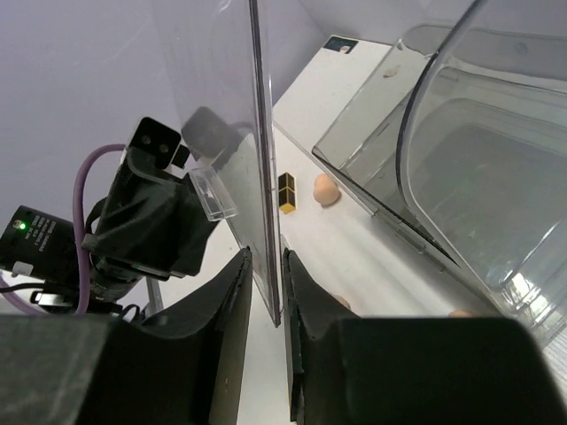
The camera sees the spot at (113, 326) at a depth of 3 cm.
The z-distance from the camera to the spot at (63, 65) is 66 cm.
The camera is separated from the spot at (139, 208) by 24 cm.
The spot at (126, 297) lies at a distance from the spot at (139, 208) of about 72 cm.
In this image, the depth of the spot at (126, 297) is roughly 87 cm.
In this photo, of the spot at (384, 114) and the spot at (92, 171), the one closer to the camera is the spot at (384, 114).
